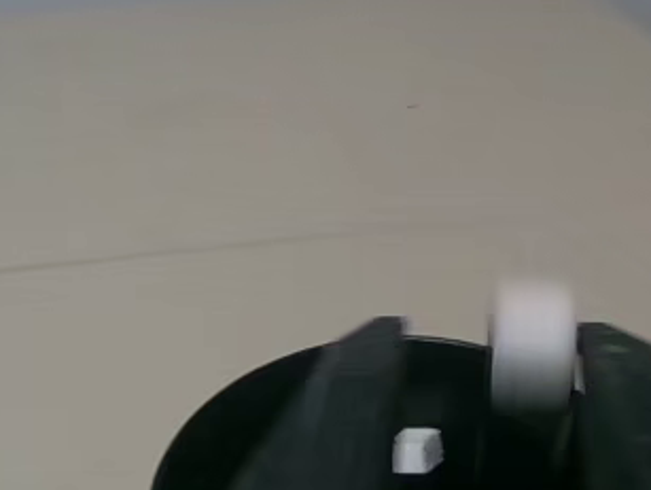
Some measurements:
In this image, the depth of the spot at (414, 198) is roughly 495 mm.
Along the camera's viewing axis, the small white block located at (418, 452) is 157 mm out.
The distance from the camera to the spot at (601, 408) is 100 mm.
When the spot at (179, 7) and the spot at (242, 73) are compared by camera distance, the farther is the spot at (179, 7).
When the spot at (18, 111) and the spot at (151, 450) are compared by camera distance, the farther is the spot at (18, 111).
From the lens, the spot at (448, 191) is about 501 mm away.
